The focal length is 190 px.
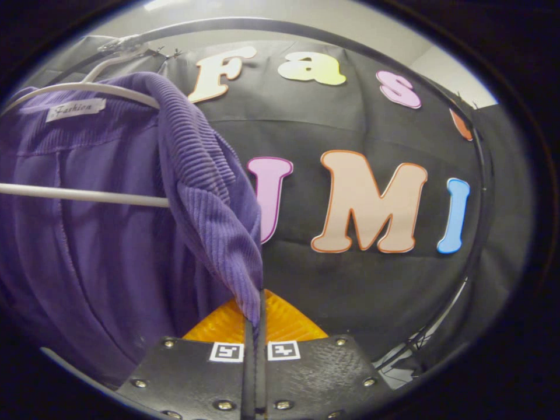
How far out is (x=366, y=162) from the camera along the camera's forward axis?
453 mm

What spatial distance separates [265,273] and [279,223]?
0.585 ft

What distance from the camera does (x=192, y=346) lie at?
0.172 feet

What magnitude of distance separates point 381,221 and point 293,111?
453 millimetres

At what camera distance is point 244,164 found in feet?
1.751

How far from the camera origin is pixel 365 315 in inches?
19.32

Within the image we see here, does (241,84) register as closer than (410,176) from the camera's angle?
No

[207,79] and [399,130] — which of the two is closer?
[399,130]

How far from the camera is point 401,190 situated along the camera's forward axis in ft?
1.517

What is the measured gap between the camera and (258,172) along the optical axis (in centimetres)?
52.8

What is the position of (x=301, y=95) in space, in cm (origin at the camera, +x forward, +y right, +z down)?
(49.6, 8.4, -41.8)

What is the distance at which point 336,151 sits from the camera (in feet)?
1.503

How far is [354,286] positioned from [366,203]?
28.6 cm

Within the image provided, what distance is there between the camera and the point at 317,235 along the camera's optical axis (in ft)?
1.666

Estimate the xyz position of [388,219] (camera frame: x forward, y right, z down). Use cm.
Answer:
(48.0, 32.1, 2.9)

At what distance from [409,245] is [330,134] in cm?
46.4

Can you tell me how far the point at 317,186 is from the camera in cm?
49.8

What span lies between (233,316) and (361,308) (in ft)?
1.930

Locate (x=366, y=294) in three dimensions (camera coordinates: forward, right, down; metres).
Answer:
(0.498, 0.291, 0.301)

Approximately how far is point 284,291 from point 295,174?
0.394 meters
